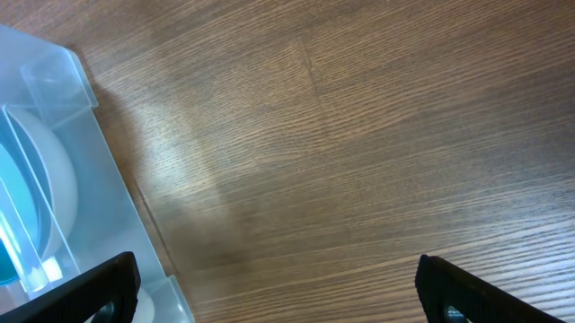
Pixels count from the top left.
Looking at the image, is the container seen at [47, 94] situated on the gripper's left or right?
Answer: left
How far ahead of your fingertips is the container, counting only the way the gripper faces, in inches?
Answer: 7.3
